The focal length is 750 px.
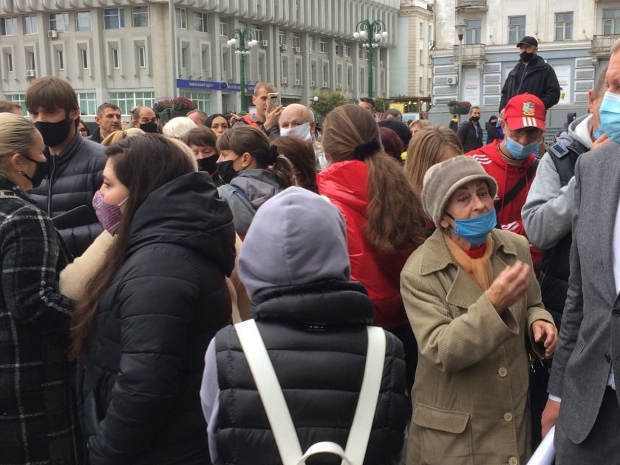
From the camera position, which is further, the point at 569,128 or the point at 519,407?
the point at 569,128

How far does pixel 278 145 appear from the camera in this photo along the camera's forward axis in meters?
5.03

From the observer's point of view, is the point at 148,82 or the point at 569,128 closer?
the point at 569,128

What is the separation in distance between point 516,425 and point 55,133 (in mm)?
3218

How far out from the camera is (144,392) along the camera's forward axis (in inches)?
92.2

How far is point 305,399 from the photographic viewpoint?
210cm

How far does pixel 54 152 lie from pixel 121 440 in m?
2.74

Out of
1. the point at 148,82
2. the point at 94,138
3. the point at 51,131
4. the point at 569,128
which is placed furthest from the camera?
the point at 148,82

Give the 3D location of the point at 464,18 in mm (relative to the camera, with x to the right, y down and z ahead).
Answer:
(8961, -12417, 43320)

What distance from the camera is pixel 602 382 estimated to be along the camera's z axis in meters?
2.34

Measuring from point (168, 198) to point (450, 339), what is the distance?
1103 mm

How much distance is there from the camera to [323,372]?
211 cm

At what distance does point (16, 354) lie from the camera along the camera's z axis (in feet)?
10.2

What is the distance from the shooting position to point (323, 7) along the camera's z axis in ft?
246

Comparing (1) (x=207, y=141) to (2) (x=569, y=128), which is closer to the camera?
(2) (x=569, y=128)

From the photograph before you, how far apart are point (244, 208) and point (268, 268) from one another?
7.08 feet

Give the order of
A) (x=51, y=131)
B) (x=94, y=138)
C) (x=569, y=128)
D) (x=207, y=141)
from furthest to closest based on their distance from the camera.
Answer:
(x=94, y=138), (x=207, y=141), (x=51, y=131), (x=569, y=128)

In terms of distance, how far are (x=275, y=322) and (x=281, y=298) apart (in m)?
0.09

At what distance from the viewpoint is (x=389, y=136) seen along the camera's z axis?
562 centimetres

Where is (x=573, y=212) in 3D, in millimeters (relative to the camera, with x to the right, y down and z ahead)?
(1168, -91, 3260)

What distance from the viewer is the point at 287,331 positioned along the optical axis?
2160 mm

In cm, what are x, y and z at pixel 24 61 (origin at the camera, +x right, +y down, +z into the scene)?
(-2328, -1393, 6350)

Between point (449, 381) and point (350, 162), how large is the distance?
152cm
